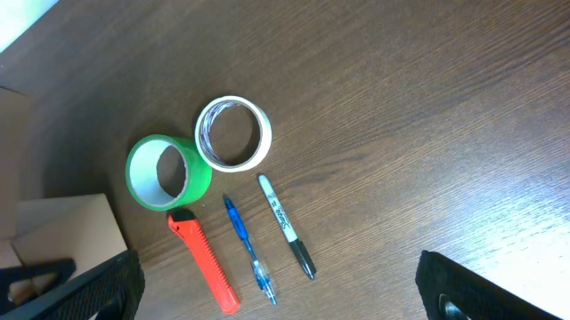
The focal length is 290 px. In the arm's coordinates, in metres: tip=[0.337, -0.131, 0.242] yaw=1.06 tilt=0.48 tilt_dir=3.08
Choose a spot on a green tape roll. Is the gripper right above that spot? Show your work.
Green tape roll: at (149, 194)
Going straight down, the gripper lands at: (330, 189)
Gap right in the picture ≈ -0.220 m
Gap up in the picture ≈ -0.009 m
Picture right, in the arm's axes = (cos(yaw), sin(yaw)) = (cos(1.06), sin(1.06)) = (0.489, 0.872)
Picture up, in the arm's axes = (-sin(yaw), cos(yaw)) = (-0.872, 0.489)
Move = gap right × picture right + gap up × picture up = -0.220 × (0.489, 0.872) + (-0.009) × (-0.872, 0.489) = (-0.100, -0.196) m
Goal = tip + move = (0.337, -0.131) + (-0.100, -0.196) = (0.237, -0.327) m
Distance to move = √((-0.100)² + (-0.196)²) = 0.220 m
Lined up (within 0.02 m)? 0.220 ≥ 0.02, so no
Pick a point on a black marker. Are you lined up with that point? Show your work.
Black marker: at (297, 247)
Going straight down, the gripper lands at: (330, 189)
Gap right in the picture ≈ -0.038 m
Gap up in the picture ≈ -0.069 m
Picture right, in the arm's axes = (cos(yaw), sin(yaw)) = (cos(1.06), sin(1.06)) = (0.489, 0.872)
Picture up, in the arm's axes = (-sin(yaw), cos(yaw)) = (-0.872, 0.489)
Move = gap right × picture right + gap up × picture up = -0.038 × (0.489, 0.872) + (-0.069) × (-0.872, 0.489) = (0.042, -0.067) m
Goal = tip + move = (0.337, -0.131) + (0.042, -0.067) = (0.379, -0.198) m
Distance to move = √(0.042² + (-0.067)²) = 0.079 m
Lined up (within 0.02 m)? 0.079 ≥ 0.02, so no
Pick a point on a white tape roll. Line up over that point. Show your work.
White tape roll: at (228, 101)
Going straight down, the gripper lands at: (330, 189)
Gap right in the picture ≈ -0.120 m
Gap up in the picture ≈ 0.104 m
Picture right, in the arm's axes = (cos(yaw), sin(yaw)) = (cos(1.06), sin(1.06)) = (0.489, 0.872)
Picture up, in the arm's axes = (-sin(yaw), cos(yaw)) = (-0.872, 0.489)
Move = gap right × picture right + gap up × picture up = -0.120 × (0.489, 0.872) + 0.104 × (-0.872, 0.489) = (-0.149, -0.054) m
Goal = tip + move = (0.337, -0.131) + (-0.149, -0.054) = (0.188, -0.185) m
Distance to move = √((-0.149)² + (-0.054)²) = 0.158 m
Lined up before the move (within 0.02 m)? 0.158 ≥ 0.02, so no
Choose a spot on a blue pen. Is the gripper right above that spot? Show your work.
Blue pen: at (264, 283)
Going straight down, the gripper lands at: (330, 189)
Gap right in the picture ≈ -0.079 m
Gap up in the picture ≈ -0.117 m
Picture right, in the arm's axes = (cos(yaw), sin(yaw)) = (cos(1.06), sin(1.06)) = (0.489, 0.872)
Picture up, in the arm's axes = (-sin(yaw), cos(yaw)) = (-0.872, 0.489)
Move = gap right × picture right + gap up × picture up = -0.079 × (0.489, 0.872) + (-0.117) × (-0.872, 0.489) = (0.063, -0.126) m
Goal = tip + move = (0.337, -0.131) + (0.063, -0.126) = (0.400, -0.257) m
Distance to move = √(0.063² + (-0.126)²) = 0.141 m
Lined up (within 0.02 m)? 0.141 ≥ 0.02, so no
